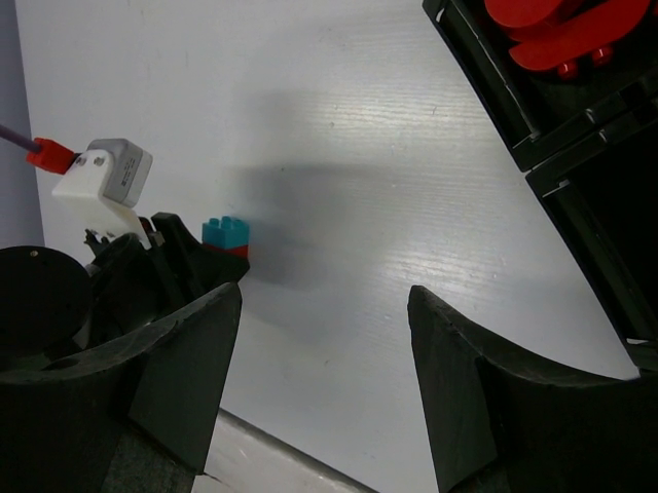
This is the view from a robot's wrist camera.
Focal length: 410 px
Say the depth of the point at (345, 452). Answer in a sentence. I'd say 37.4 cm.
the depth at the point at (396, 113)? Tell me briefly. Approximately 29.1 cm.
What's the z-distance of the point at (570, 51) from the camera? Tell me briefly. Close to 20.2 cm.
The point at (76, 311) to the point at (570, 51), how far? Tell me briefly. Estimated: 28.0 cm.
Find the distance between the point at (230, 251) and the camera. Tell me briefly. Maybe 37.4 cm.
How far away from the viewer does the point at (320, 97) sit? Tell me briefly. 32.3 cm or so.
the point at (76, 311) further than 30 cm from cam
Return a boolean. False
